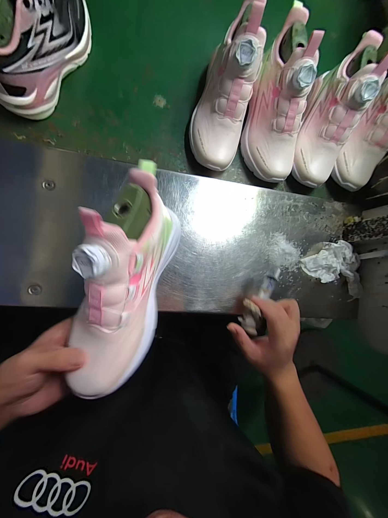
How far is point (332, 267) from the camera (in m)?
0.366
